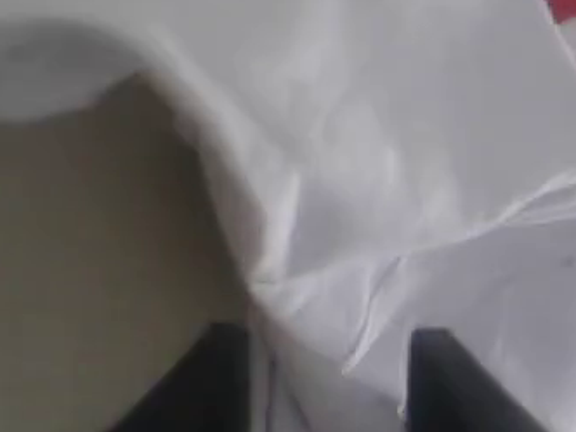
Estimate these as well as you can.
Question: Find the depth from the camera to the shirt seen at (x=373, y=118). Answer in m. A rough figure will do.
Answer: 0.16 m

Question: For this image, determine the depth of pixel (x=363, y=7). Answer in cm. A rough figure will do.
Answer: 16 cm

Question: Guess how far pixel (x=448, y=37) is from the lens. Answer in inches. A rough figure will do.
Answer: 7 in

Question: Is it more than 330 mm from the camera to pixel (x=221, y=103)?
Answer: no

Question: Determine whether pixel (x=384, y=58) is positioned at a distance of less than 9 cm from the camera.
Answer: no

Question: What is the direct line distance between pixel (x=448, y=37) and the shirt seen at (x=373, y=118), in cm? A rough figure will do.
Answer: 3 cm

